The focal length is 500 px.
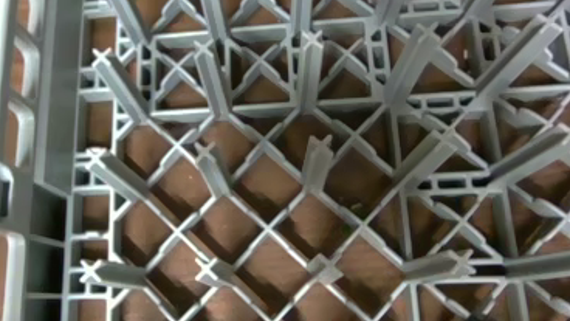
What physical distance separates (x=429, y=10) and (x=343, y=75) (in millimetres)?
71

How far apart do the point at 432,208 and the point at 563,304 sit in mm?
80

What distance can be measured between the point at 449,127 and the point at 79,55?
0.239 metres

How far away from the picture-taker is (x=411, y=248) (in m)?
0.300

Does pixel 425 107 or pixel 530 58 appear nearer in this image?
pixel 530 58

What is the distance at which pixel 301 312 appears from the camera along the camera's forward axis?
30.1 cm

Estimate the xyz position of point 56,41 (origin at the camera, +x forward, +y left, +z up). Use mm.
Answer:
(298, 142, 75)

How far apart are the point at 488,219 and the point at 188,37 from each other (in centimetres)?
21.7

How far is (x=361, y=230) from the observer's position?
297 millimetres

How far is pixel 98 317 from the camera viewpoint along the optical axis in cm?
29.4

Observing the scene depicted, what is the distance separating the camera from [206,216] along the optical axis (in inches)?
12.38

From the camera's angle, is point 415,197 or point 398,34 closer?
point 415,197

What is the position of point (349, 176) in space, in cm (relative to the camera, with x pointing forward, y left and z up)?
(31.9, -3.8, -1.0)

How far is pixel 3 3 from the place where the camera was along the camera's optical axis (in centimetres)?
24.5

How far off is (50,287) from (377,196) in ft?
0.671

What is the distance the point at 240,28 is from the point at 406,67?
4.58 inches

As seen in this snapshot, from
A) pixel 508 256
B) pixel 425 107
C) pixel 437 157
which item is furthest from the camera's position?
pixel 425 107

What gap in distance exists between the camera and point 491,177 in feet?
1.008

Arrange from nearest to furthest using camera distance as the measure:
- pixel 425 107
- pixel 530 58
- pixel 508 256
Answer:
1. pixel 530 58
2. pixel 508 256
3. pixel 425 107

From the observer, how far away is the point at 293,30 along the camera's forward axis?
0.331m

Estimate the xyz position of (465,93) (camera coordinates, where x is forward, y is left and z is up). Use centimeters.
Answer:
(32.1, -10.5, 3.9)

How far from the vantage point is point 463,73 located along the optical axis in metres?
0.333

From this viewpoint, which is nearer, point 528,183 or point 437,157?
point 437,157
